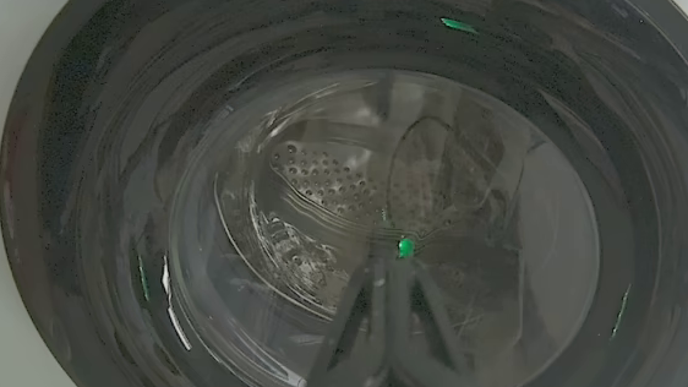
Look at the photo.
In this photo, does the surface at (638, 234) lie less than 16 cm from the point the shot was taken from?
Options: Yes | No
No

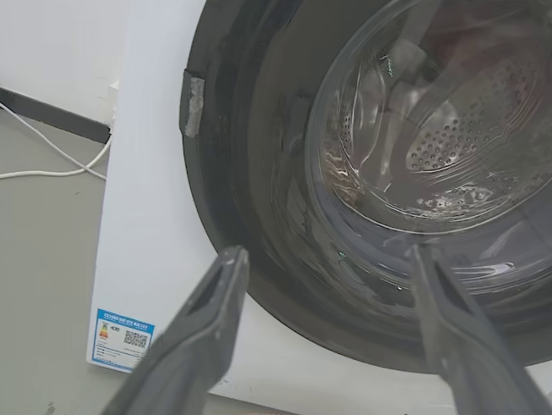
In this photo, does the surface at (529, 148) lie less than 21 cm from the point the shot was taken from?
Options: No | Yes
No

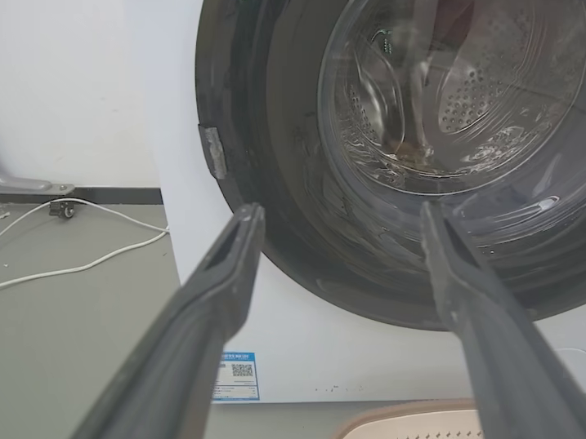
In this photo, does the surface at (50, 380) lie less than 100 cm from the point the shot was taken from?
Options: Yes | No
Yes

